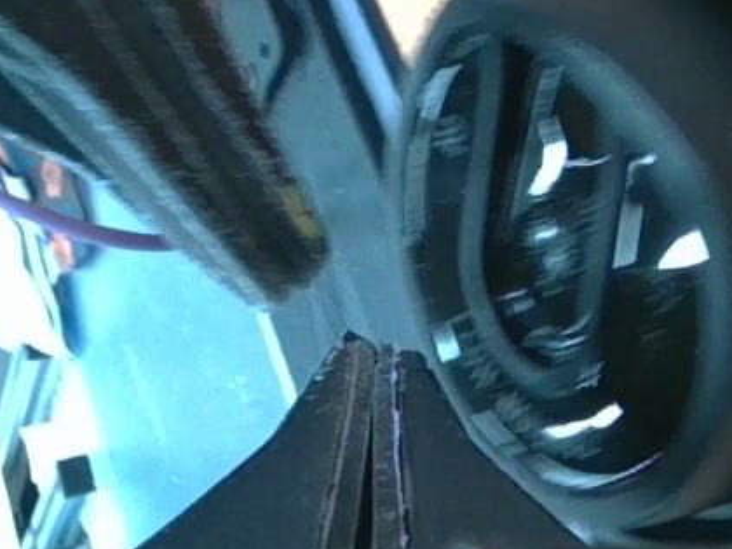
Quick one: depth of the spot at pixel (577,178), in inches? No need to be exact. Looks like 5 in.
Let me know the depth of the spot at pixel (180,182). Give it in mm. Roughly 128 mm from the viewpoint.
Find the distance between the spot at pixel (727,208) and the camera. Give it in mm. Around 112 mm.
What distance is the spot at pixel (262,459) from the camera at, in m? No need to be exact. Around 0.10 m.
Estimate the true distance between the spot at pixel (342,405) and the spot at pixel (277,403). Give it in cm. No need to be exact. Somewhere around 38 cm.
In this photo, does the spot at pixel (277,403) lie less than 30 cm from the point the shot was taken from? no
